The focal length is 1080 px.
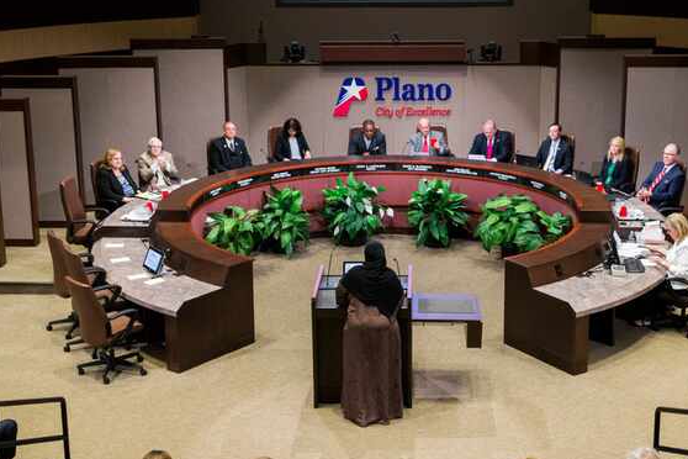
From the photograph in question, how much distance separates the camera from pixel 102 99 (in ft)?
47.5

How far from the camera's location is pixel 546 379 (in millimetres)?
8769

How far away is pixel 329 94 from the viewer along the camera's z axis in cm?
1563

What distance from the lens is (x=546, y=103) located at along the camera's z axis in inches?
609

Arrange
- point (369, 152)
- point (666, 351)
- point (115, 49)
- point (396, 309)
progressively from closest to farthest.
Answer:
point (396, 309)
point (666, 351)
point (369, 152)
point (115, 49)

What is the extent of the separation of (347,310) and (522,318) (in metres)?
1.98

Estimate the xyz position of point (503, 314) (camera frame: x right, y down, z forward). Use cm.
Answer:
(149, 79, 1004)

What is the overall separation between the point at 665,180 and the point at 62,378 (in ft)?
22.3

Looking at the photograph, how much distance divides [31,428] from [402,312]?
291 centimetres

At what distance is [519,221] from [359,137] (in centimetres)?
331

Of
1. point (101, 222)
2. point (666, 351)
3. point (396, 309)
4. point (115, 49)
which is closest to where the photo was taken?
point (396, 309)

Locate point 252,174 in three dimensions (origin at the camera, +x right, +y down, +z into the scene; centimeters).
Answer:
(-108, -65, 1281)

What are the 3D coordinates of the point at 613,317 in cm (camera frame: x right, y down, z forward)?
(238, 78, 944)

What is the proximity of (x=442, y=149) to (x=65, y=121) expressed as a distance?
15.7ft

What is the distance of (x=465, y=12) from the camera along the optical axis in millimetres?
17832

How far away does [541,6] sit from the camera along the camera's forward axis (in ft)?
59.2

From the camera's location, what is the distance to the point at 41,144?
13.6 meters

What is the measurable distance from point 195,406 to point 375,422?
4.69 feet

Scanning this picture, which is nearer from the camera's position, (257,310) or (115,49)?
(257,310)

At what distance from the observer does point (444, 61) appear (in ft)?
50.4

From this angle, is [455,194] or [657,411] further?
[455,194]

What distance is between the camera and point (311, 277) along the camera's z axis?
1152 cm

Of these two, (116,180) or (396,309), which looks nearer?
(396,309)
